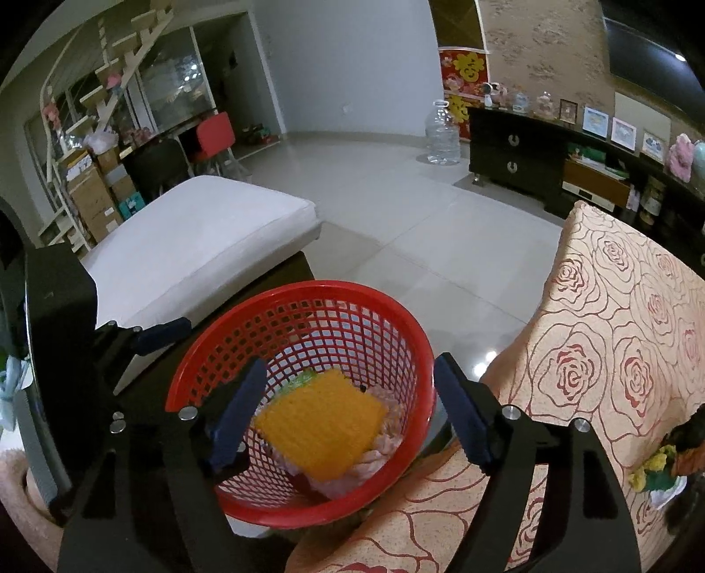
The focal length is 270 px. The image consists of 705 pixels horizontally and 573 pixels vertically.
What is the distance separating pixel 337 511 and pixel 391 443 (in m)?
0.077

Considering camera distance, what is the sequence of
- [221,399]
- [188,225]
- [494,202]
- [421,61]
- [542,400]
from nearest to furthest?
[221,399] → [542,400] → [188,225] → [494,202] → [421,61]

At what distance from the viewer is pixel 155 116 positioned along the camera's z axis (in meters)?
2.009

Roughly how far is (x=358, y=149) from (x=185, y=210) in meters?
1.845

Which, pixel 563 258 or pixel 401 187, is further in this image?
pixel 401 187

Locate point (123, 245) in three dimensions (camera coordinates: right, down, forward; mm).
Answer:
(-629, -125, 554)

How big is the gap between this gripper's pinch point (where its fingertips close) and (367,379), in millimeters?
162

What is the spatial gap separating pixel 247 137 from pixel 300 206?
4003 mm

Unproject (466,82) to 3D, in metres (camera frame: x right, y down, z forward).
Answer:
(0.735, -1.311, 1.217)

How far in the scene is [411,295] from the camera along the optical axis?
2.765ft

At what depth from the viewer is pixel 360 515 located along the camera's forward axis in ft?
0.554

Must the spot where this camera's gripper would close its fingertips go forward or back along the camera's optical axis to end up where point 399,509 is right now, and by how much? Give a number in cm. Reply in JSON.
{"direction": "forward", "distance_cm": 2.0}

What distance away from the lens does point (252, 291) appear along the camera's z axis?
500 millimetres

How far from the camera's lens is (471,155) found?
118.7cm

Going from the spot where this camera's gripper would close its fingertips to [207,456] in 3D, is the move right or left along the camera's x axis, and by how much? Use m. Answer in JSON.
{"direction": "left", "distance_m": 0.041}

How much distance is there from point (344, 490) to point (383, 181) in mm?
1564

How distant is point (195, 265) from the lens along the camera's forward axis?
39.6 cm

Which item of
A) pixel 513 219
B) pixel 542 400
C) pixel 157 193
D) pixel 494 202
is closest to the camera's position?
pixel 542 400

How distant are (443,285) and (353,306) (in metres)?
0.665

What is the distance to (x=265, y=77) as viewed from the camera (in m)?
2.575

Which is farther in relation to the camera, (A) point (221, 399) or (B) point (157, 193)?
(B) point (157, 193)

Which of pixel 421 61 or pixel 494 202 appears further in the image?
pixel 421 61

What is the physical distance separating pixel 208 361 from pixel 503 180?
1422mm

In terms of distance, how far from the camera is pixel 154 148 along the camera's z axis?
151.3 cm

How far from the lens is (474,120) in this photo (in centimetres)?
103.6

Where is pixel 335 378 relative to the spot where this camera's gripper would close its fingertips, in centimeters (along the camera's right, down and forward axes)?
(-1.2, 3.0, 7.2)

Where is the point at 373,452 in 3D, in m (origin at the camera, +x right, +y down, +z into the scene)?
(0.017, 0.115, 0.169)
